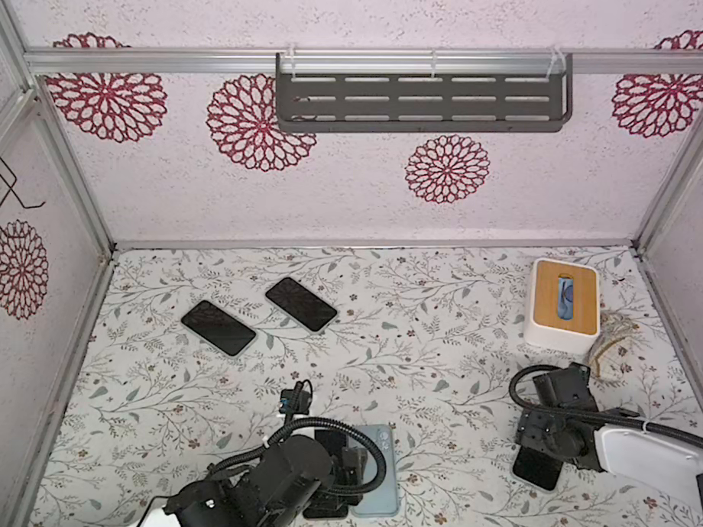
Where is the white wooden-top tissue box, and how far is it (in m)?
(565, 296), 1.109 m
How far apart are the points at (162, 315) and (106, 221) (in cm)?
27.9
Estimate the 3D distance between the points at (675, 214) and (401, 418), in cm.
72.8
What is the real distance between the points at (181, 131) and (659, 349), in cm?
99.2
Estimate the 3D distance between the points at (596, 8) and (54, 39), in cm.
86.8
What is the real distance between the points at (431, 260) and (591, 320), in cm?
34.2
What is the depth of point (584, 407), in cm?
74.8
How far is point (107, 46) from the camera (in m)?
0.936
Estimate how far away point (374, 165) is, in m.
1.132
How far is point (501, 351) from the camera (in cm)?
107.2
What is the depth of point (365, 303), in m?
1.142
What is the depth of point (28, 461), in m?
0.978
